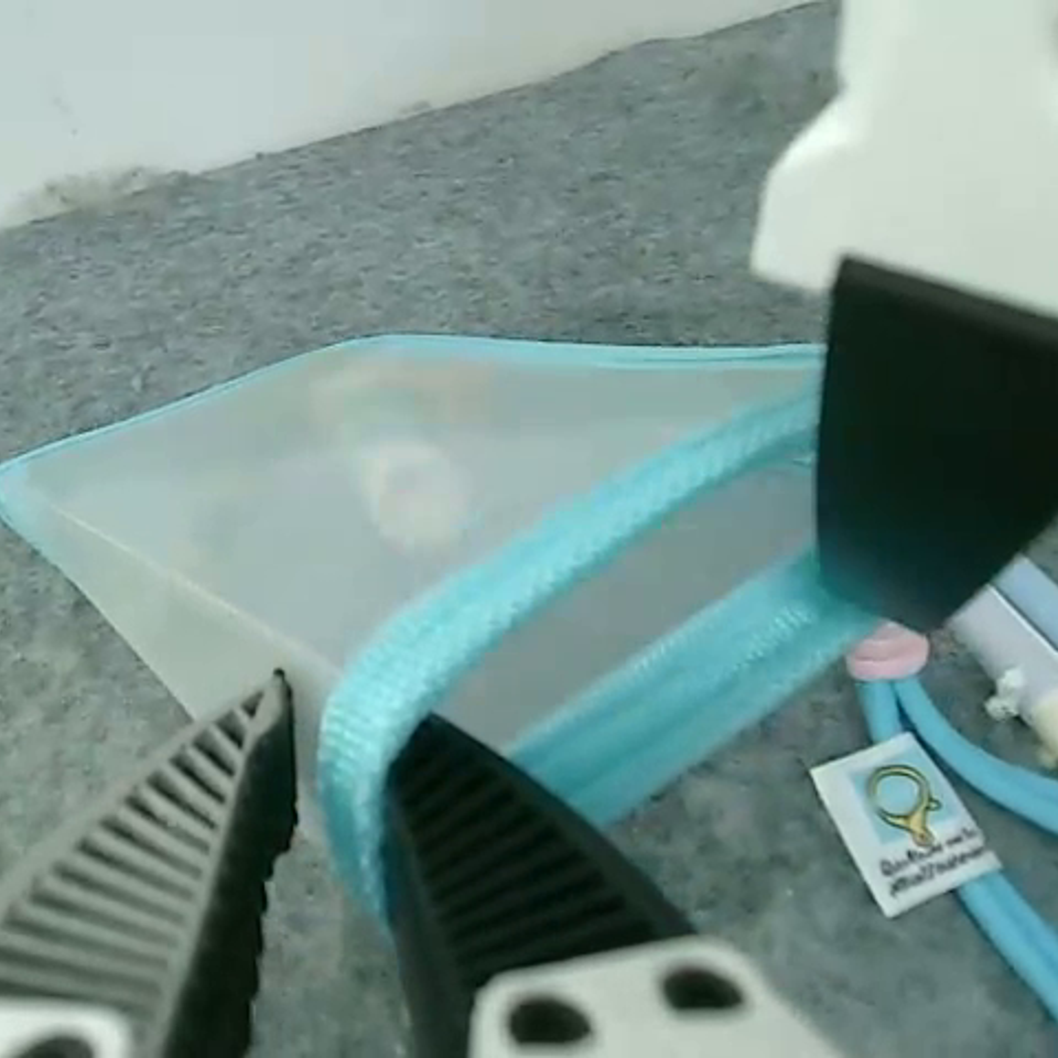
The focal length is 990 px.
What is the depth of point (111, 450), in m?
0.282
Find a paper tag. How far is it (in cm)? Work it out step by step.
Location: (907, 827)
Edges: (849, 848), (954, 792)
Size in the image = sqrt((954 - 849)**2 + (848 - 792)**2) = 119 px
True size ~ 2.3 cm
Depth = focal length * true size / size in the image = 990 * 2.3 / 119 = 19.1 cm
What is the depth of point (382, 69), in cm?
41.1
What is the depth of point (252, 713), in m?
0.121
